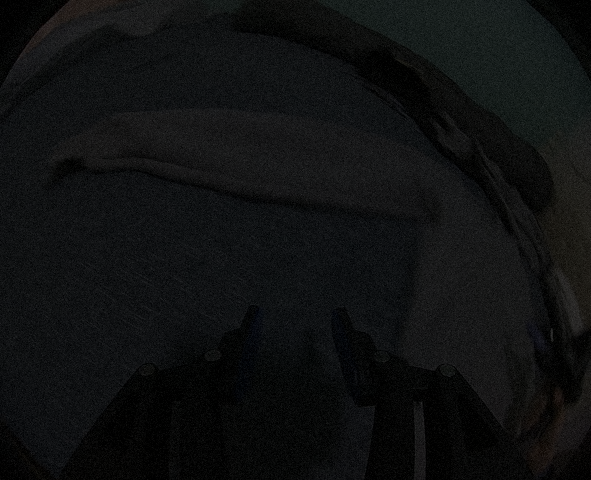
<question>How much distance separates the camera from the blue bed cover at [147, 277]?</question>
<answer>The depth is 13.8 centimetres.</answer>
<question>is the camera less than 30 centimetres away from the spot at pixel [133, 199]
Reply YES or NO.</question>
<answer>YES.</answer>
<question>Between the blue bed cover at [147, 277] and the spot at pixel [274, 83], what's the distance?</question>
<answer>Just about 38.7 centimetres.</answer>
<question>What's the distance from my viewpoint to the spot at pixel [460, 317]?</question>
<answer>The depth is 22.2 centimetres.</answer>
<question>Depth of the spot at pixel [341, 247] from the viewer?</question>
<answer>Roughly 21.1 centimetres from the viewpoint.</answer>
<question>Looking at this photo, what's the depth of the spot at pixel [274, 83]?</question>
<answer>I'd say 33.5 centimetres.</answer>
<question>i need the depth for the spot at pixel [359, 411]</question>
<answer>Close to 14.3 centimetres.</answer>
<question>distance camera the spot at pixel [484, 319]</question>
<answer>23.7 centimetres, roughly.</answer>
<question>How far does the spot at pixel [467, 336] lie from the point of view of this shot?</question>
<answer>About 21.3 centimetres from the camera.</answer>
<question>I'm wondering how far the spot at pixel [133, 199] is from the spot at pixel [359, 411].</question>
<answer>It's about 25.7 centimetres.</answer>
